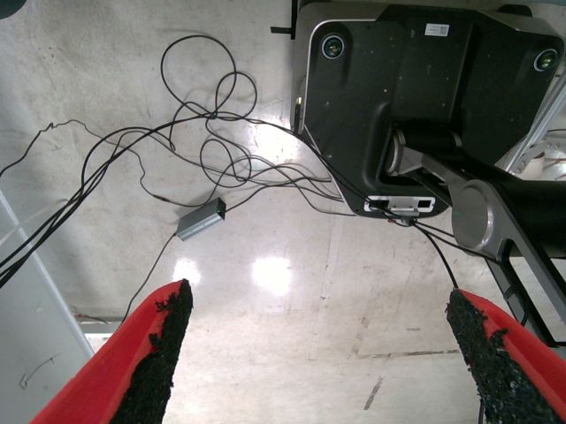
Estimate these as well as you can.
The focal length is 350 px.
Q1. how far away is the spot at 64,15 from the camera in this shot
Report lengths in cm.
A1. 93.4 centimetres

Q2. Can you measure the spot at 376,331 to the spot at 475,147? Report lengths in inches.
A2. 58.6 inches

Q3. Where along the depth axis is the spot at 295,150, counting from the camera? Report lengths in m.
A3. 1.242 metres

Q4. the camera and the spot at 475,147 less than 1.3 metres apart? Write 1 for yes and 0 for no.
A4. 1

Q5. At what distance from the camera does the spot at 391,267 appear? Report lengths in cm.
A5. 170.2 centimetres

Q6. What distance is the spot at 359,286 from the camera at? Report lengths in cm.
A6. 179.0 centimetres

